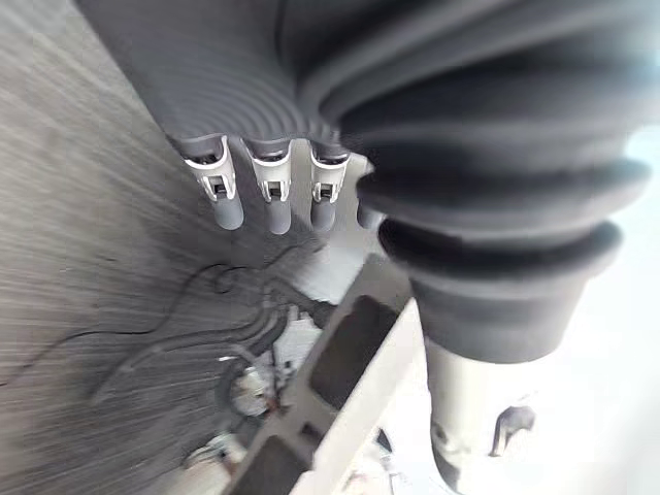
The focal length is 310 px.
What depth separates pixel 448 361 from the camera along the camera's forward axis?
119 millimetres

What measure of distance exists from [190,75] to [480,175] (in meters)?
0.058

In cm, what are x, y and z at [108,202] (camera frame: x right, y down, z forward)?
(-43.5, -10.3, 59.1)

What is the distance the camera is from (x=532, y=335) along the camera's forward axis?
0.081 m

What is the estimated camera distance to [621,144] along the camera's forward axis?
0.168 ft

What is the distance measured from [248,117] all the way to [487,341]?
8.3 centimetres

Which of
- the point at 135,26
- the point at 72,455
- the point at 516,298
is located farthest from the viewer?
the point at 72,455

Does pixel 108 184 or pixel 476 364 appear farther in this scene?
pixel 108 184

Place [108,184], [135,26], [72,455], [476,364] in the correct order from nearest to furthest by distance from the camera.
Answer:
[135,26]
[476,364]
[108,184]
[72,455]

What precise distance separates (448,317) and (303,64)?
0.068 metres

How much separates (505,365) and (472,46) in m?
0.082

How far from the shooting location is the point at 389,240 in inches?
3.34

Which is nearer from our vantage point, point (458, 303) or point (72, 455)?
point (458, 303)

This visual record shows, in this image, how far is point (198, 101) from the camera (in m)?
0.067

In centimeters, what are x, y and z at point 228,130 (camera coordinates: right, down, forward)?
(-2.7, -3.0, 7.5)

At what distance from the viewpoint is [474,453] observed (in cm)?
20.0

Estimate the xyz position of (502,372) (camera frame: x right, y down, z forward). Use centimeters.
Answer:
(4.9, 3.4, 9.3)

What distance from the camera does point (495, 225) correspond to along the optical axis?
0.056 metres

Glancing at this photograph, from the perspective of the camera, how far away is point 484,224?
0.056m

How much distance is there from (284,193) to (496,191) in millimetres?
147

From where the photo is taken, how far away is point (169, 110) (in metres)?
0.071

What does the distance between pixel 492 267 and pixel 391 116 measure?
37 millimetres

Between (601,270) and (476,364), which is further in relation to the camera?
(476,364)
